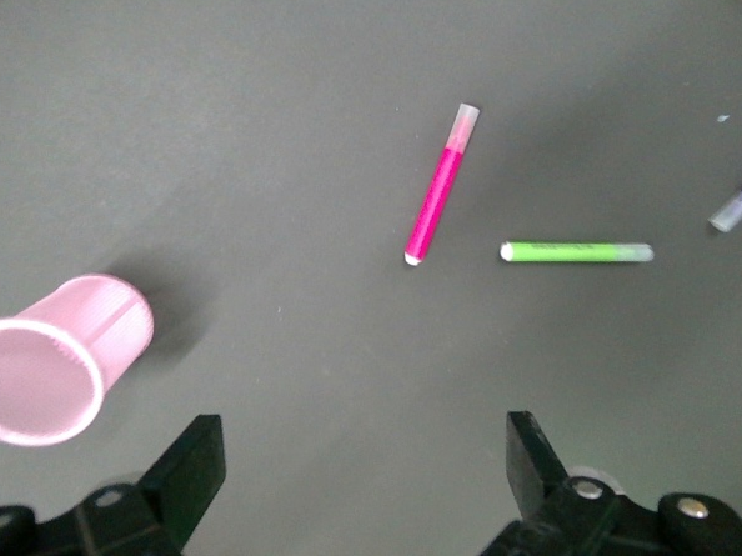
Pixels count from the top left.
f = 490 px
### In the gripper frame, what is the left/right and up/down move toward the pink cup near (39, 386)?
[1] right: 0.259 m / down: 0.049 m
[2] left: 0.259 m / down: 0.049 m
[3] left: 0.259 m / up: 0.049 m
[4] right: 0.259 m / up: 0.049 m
2

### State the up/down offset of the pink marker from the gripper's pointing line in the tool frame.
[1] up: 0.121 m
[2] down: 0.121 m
1

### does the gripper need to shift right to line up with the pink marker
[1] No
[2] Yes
2

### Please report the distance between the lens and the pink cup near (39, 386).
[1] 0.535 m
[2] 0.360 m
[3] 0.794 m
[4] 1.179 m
2

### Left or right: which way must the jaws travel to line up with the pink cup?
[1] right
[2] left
2

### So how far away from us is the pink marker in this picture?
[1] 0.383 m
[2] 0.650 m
1

